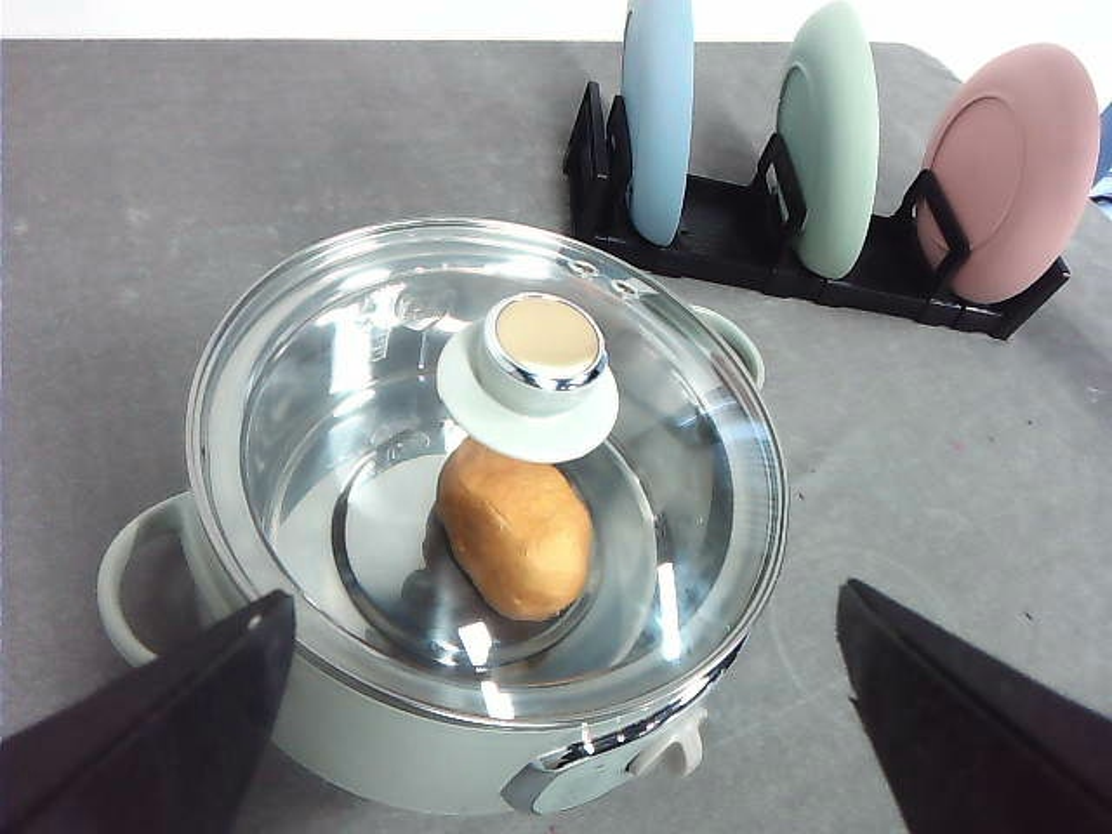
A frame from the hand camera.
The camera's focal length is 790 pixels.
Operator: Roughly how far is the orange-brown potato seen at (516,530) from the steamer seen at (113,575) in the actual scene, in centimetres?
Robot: 15.2 cm
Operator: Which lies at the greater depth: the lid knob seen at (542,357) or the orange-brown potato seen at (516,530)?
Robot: the orange-brown potato
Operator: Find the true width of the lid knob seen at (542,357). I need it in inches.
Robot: 2.4 in
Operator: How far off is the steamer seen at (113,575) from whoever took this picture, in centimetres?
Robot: 26.6 cm
